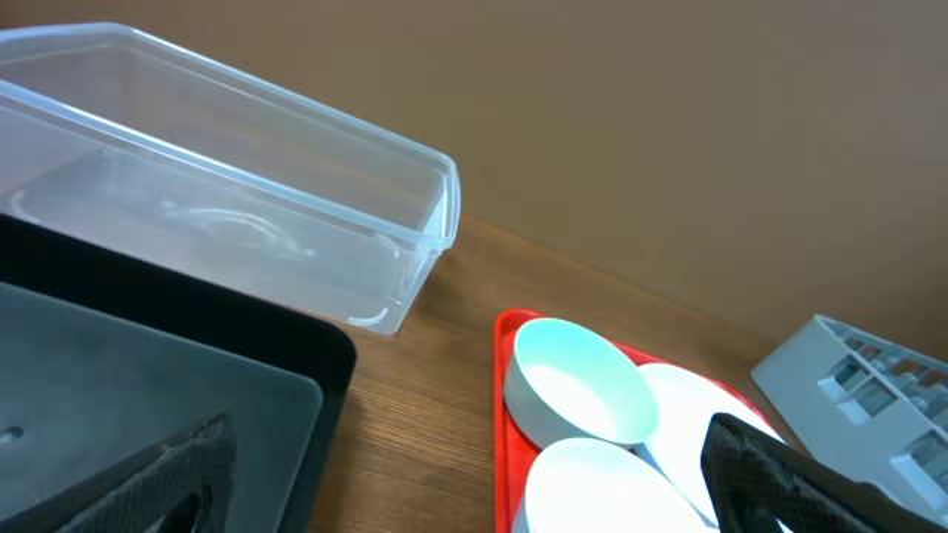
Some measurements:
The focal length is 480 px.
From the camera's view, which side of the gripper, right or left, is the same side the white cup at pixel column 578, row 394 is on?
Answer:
Right.
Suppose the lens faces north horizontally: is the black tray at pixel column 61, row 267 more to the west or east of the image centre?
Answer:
West.
